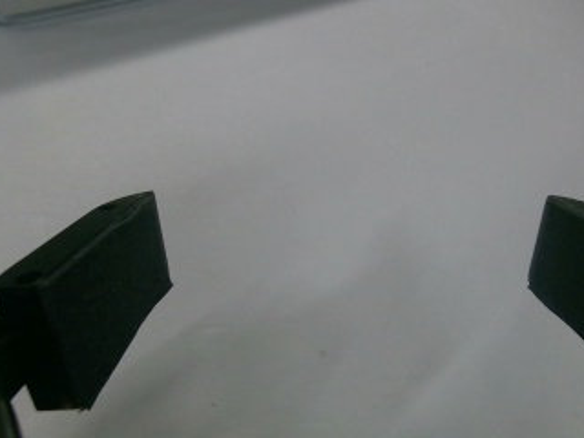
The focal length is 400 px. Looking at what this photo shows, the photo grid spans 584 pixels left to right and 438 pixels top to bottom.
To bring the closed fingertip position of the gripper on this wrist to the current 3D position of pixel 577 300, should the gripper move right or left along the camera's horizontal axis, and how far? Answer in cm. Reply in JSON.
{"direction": "right", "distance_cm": 4.2}

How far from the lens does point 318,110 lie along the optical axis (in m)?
0.19

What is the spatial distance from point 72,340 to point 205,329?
63 millimetres

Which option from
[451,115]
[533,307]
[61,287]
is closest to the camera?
[61,287]

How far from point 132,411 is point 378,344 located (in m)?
0.08

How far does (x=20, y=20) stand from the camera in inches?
7.71

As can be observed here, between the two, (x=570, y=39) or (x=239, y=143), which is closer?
(x=239, y=143)

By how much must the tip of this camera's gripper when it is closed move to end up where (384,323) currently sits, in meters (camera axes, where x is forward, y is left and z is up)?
(0.024, -0.014, -0.034)

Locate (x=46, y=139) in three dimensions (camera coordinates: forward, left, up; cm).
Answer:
(16.1, 9.6, 3.1)

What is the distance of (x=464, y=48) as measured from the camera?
24.0 cm

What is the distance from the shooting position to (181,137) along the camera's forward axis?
0.559 feet

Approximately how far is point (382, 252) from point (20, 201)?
131 mm

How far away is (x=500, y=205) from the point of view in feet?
0.56

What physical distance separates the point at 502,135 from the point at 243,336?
165mm

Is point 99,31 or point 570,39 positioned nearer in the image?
point 99,31

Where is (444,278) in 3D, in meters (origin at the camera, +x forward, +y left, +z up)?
(0.147, -0.058, -0.023)

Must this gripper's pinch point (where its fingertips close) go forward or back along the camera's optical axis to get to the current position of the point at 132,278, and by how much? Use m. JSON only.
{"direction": "back", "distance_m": 0.027}

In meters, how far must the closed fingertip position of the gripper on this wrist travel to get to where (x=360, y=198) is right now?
0.06

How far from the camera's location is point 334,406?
11.9 centimetres

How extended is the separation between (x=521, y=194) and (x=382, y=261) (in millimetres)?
83

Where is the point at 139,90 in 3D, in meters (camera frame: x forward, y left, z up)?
(0.183, 0.068, 0.058)

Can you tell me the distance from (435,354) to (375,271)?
0.04 metres

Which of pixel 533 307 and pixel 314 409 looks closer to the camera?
pixel 314 409

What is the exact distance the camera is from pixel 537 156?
193mm

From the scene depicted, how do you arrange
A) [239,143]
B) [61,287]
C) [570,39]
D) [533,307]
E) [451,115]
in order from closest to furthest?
[61,287] < [533,307] < [239,143] < [451,115] < [570,39]

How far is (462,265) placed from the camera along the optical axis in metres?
0.15

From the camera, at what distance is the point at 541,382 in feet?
0.42
